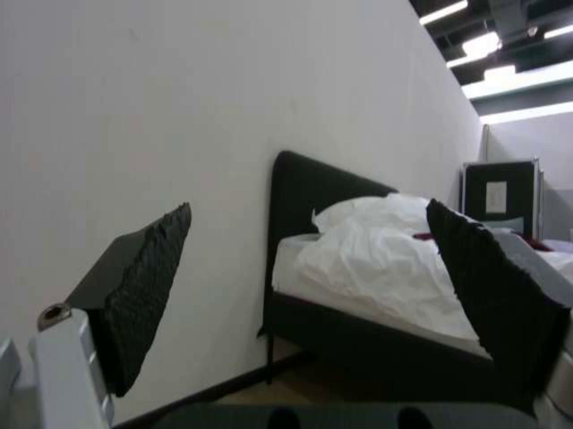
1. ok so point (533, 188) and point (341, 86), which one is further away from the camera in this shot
point (533, 188)
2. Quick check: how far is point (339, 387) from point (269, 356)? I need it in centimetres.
34cm
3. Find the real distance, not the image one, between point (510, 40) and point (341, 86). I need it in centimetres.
503cm
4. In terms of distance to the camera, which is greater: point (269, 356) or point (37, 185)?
point (269, 356)
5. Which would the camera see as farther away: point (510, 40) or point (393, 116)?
point (510, 40)
